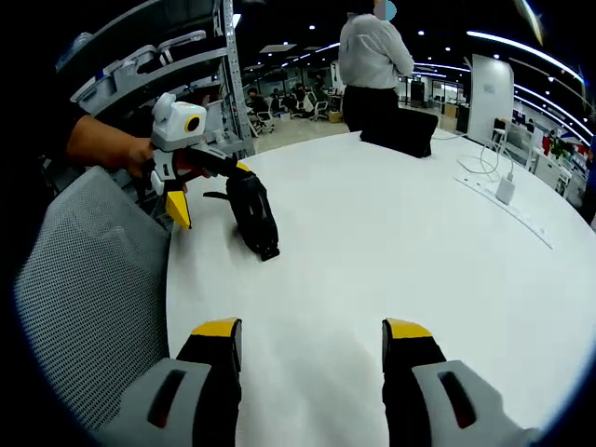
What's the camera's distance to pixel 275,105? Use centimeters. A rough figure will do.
453 centimeters.
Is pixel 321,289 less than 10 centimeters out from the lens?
No.
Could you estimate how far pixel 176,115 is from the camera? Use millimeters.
188 millimeters.
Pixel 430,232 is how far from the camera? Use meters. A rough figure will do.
0.24 meters.
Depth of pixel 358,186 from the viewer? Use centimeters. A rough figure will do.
35 centimeters.
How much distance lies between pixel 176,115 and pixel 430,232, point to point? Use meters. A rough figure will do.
0.38 meters.
